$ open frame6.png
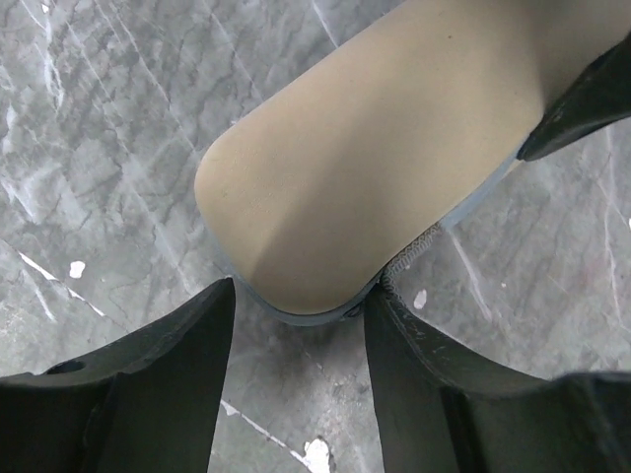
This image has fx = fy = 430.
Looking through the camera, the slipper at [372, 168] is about twelve centimetres away.
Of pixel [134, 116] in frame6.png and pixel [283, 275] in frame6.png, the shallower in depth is pixel [283, 275] in frame6.png.
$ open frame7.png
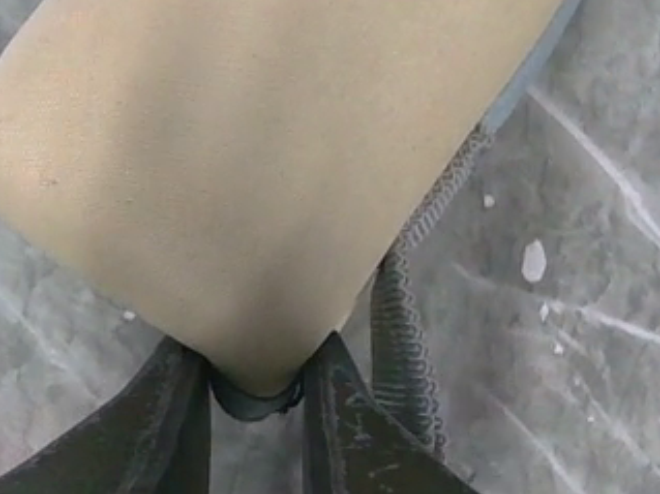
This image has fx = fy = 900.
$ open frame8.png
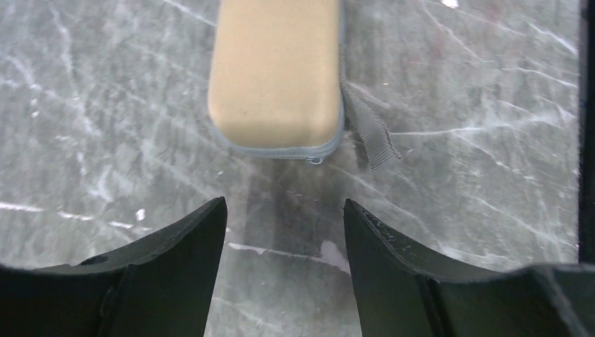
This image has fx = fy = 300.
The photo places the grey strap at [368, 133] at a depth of seventeen centimetres.
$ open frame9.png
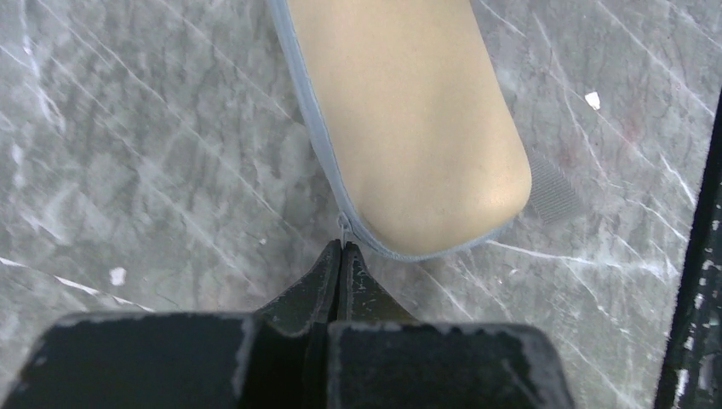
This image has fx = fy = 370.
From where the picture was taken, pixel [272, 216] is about sixteen centimetres away.
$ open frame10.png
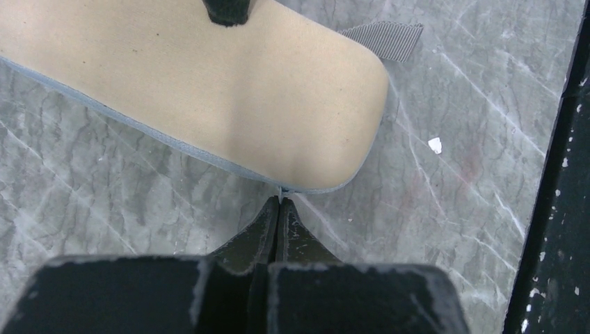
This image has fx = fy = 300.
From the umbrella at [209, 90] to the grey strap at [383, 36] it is twelve centimetres.
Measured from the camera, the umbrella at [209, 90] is eleven centimetres away.
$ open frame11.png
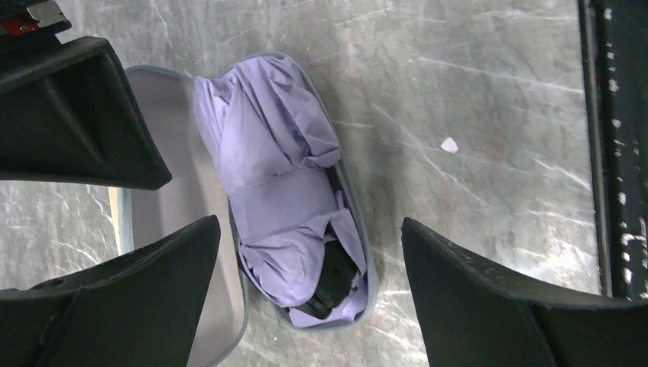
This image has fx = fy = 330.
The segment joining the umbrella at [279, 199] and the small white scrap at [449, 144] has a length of eleven centimetres.
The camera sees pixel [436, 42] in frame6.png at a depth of twelve centimetres.
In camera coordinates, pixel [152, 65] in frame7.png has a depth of twelve centimetres.
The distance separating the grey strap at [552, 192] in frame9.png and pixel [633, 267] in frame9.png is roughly six centimetres.
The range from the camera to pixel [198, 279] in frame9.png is sixteen centimetres.
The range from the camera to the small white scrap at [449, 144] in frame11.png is twenty centimetres.
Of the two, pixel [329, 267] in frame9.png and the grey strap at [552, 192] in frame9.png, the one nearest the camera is pixel [329, 267] in frame9.png.
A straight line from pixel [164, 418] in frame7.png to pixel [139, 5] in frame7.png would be six centimetres long.
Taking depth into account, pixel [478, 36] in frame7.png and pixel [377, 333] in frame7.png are seven centimetres apart.
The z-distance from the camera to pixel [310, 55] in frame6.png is eighteen centimetres.
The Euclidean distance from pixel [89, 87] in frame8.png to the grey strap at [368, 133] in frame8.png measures twenty-one centimetres.
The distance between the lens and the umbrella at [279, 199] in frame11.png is eighteen centimetres.
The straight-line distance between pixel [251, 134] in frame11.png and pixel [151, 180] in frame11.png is six centimetres.
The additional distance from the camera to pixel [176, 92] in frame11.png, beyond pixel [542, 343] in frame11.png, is twenty-one centimetres.
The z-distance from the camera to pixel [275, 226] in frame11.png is eighteen centimetres.
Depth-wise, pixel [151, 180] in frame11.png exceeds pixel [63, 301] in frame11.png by eleven centimetres.
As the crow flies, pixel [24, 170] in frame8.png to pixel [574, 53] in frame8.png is thirty-seven centimetres.
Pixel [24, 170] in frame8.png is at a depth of twenty-two centimetres.
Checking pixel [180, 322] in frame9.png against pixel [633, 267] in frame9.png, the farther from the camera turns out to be pixel [633, 267] in frame9.png.
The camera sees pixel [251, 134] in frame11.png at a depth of seventeen centimetres.
